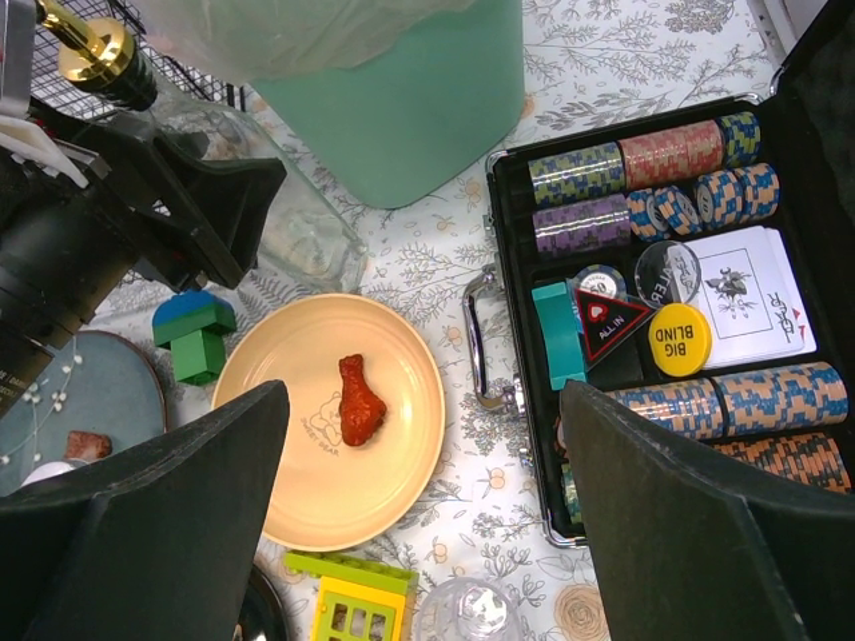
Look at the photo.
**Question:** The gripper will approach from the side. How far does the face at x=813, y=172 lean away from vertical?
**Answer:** 83°.

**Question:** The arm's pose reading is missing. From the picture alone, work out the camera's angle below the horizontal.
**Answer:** 69°.

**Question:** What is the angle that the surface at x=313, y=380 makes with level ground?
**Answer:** 1°.

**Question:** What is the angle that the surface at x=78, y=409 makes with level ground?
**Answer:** 3°.

